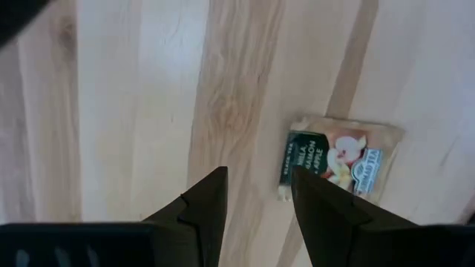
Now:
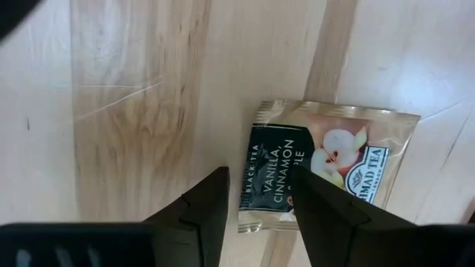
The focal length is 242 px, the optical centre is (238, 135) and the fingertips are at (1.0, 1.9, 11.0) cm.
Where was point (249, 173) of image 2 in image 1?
[286, 161]
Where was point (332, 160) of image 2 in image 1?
[341, 156]
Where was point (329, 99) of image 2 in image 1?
[343, 115]
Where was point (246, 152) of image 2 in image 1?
[285, 147]
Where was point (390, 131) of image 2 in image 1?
[383, 139]
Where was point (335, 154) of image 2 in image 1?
[343, 152]
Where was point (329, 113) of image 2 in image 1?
[339, 125]
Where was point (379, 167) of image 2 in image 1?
[376, 163]
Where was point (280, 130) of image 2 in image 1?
[306, 135]
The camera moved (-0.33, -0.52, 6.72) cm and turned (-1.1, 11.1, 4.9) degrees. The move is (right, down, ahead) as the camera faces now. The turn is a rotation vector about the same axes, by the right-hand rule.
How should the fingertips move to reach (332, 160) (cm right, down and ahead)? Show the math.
In image 1: (341, 156)
Lens distortion: small
Corrected for the turn = (341, 156) rotated by (1.1, -11.1, -4.9) degrees = (290, 144)
Parallax in x = 290 − 332 = -42 px
Pixels from centre = 290 − 238 = 52 px
Depth = (focal length × move right − pixels from centre × move ahead) / parallax = (242 × (-0.33) − 52 × 6.72) / (-42) = (-79.86 − 349.44) / (-42) = -429.3 / (-42) = 10.2 cm
Right of the camera = (x − centre x) × depth / focal length = (332 − 238) × 10.2 / 242 = 4.0 cm
Down from the camera = (y − centre y) × depth / focal length = (160 − 135) × 10.2 / 242 = 1.1 cm
From the fingertips = (right, down, depth) − fingertips = (4.0, 1.1, 10.2) − (1.0, 1.9, 11.0) = (3.0, -0.8, -0.8) cm
Between the fingers? maybe
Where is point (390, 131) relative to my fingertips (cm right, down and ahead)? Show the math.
In image 1: (383, 139)
Lens distortion: small
Corrected for the turn = (383, 139) rotated by (1.1, -11.1, -4.9) degrees = (325, 125)
Parallax in x = 325 − 390 = -65 px
Pixels from centre = 325 − 238 = 87 px
Depth = (focal length × move right − pixels from centre × move ahead) / parallax = (242 × (-0.33) − 87 × 6.72) / (-65) = (-79.86 − 584.64) / (-65) = -664.5 / (-65) = 10.2 cm
Right of the camera = (x − centre x) × depth / focal length = (390 − 238) × 10.2 / 242 = 6.4 cm
Down from the camera = (y − centre y) × depth / focal length = (131 − 135) × 10.2 / 242 = -0.2 cm
From the fingertips = (right, down, depth) − fingertips = (6.4, -0.2, 10.2) − (1.0, 1.9, 11.0) = (5.4, -2.1, -0.8) cm
Between the fingers? no
